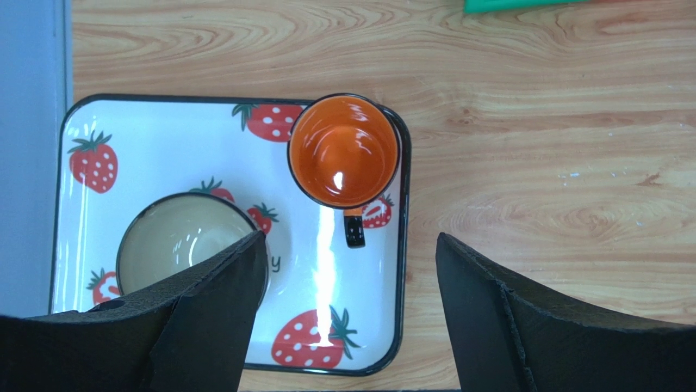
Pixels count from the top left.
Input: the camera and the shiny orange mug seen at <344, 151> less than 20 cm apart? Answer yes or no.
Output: No.
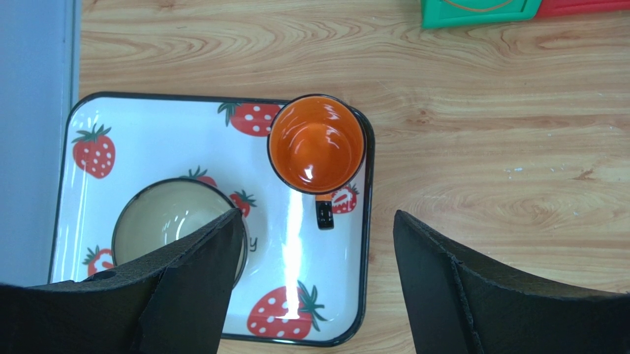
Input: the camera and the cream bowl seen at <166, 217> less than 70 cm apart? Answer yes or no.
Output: Yes.
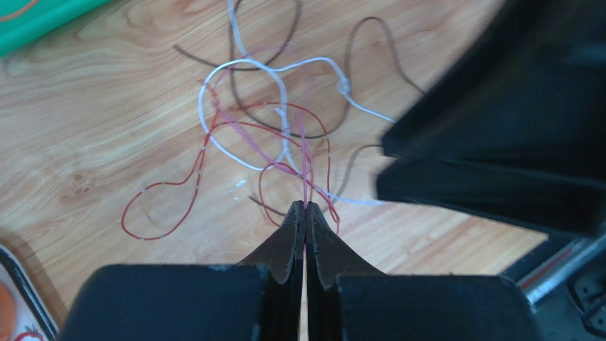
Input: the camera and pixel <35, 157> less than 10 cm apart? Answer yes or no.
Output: No.
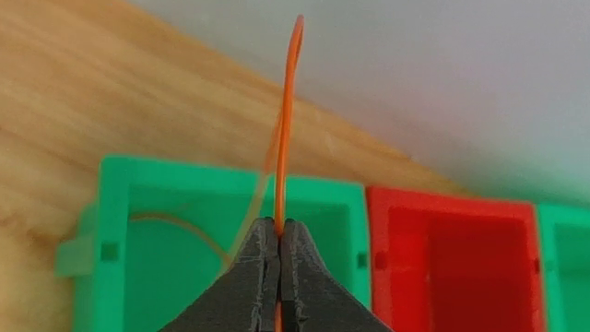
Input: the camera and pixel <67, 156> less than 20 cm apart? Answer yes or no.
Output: No.
